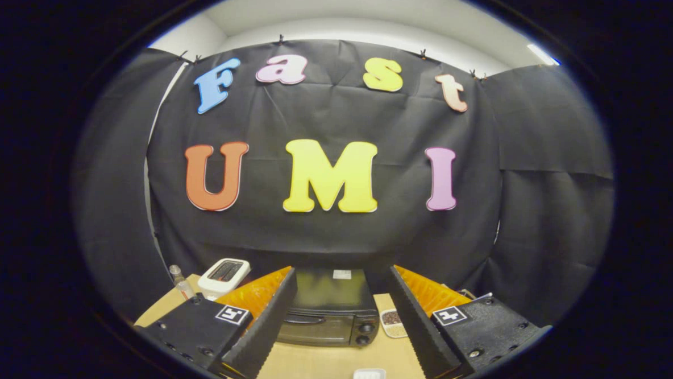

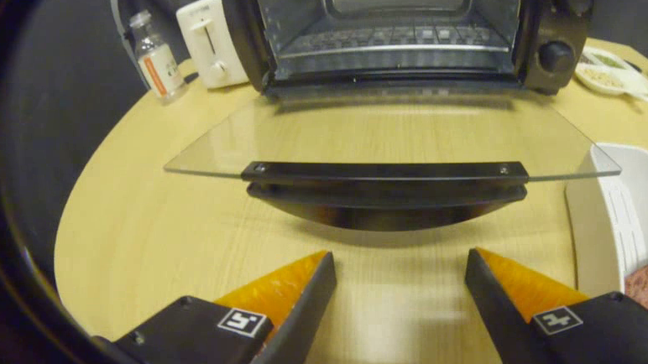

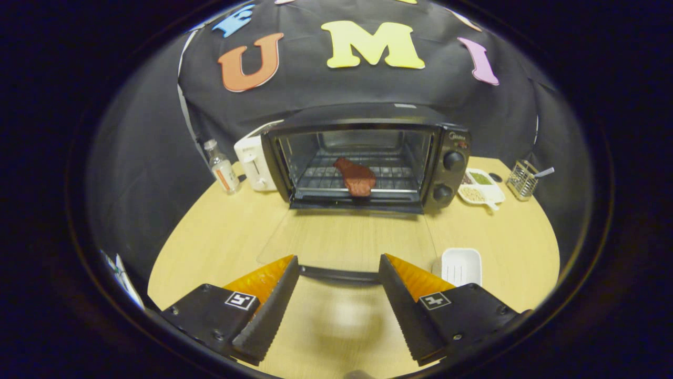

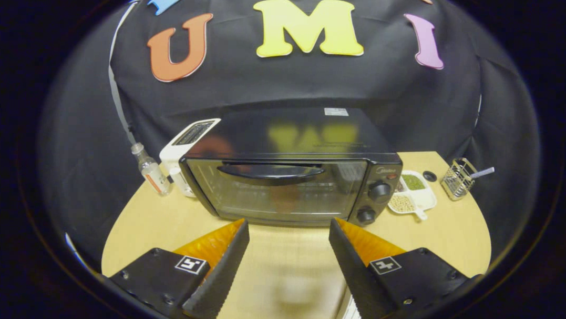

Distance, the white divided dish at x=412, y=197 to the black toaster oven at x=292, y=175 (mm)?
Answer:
approximately 338mm
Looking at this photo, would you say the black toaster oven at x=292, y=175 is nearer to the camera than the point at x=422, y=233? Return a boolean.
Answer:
true
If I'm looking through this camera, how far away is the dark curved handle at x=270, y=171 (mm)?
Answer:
approximately 207mm
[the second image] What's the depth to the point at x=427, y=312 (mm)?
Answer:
approximately 121mm
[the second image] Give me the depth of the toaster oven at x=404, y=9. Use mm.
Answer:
approximately 333mm
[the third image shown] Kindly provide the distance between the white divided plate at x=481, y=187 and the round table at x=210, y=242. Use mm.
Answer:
approximately 686mm
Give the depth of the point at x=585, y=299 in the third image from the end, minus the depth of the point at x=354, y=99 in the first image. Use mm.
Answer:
-616mm
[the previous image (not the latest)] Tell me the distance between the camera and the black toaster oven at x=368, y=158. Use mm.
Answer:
approximately 418mm
